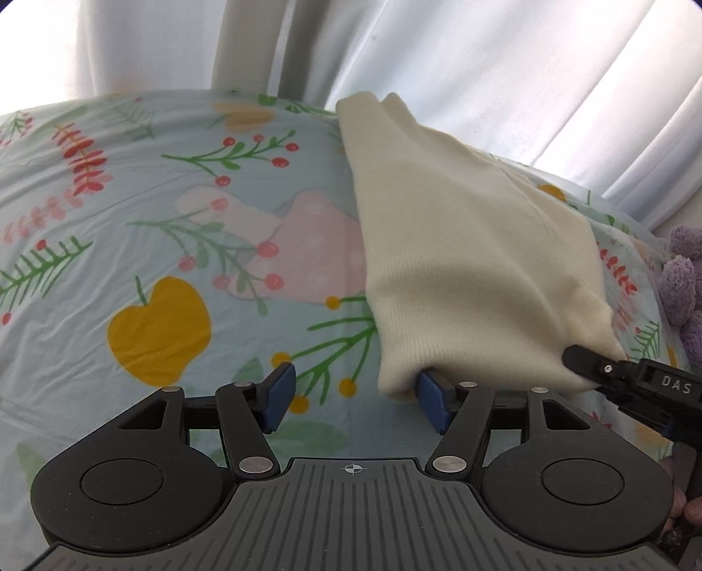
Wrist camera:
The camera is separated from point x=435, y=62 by 31.3 cm.
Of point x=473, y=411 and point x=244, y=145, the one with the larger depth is point x=244, y=145.
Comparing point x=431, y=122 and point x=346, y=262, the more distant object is point x=431, y=122.
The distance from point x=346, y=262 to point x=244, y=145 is 14.6 cm.
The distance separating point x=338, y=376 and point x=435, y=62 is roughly 36.2 cm.
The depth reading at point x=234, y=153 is 24.7 cm.
